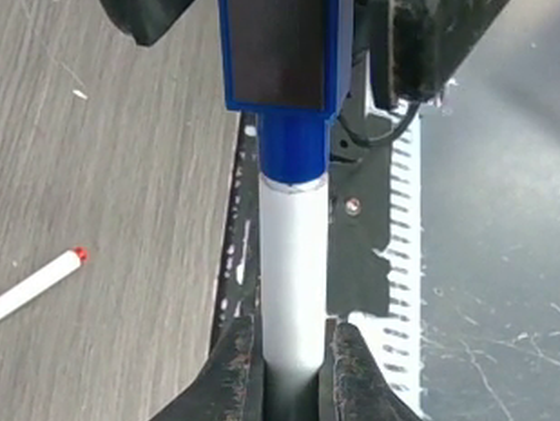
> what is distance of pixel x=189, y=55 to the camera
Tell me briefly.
About 498 millimetres from the camera.
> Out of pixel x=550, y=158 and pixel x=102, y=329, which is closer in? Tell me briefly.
Closer: pixel x=102, y=329
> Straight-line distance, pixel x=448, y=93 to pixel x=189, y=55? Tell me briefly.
Just about 198 millimetres.
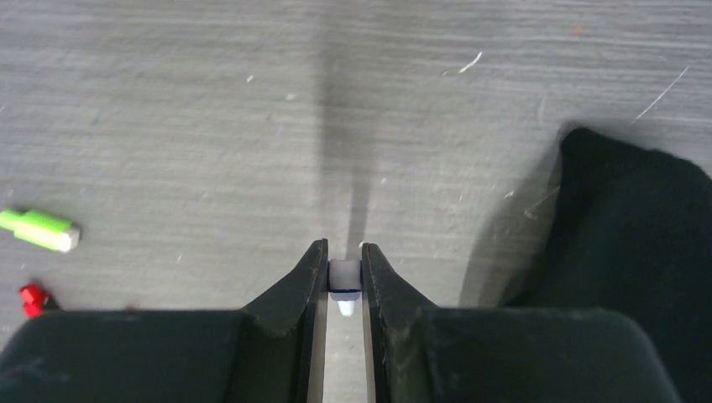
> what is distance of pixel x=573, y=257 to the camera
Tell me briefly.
About 161 millimetres from the camera.
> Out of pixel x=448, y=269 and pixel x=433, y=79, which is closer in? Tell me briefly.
Closer: pixel x=433, y=79
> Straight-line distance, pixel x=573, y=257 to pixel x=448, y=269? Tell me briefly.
Just about 72 millimetres.
